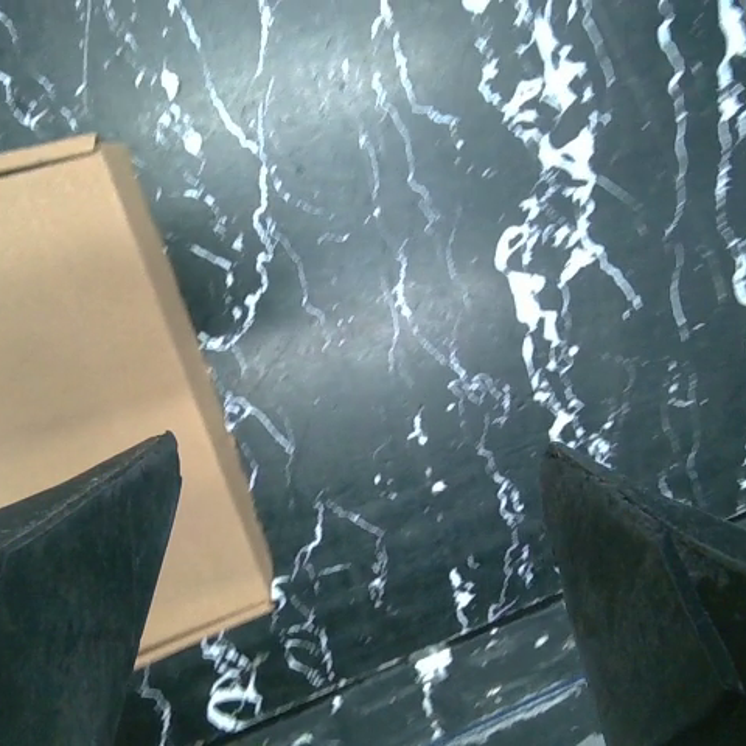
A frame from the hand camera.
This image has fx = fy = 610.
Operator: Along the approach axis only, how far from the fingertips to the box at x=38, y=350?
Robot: 6.0 cm
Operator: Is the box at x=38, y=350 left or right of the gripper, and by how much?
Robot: 11.2 cm to the left
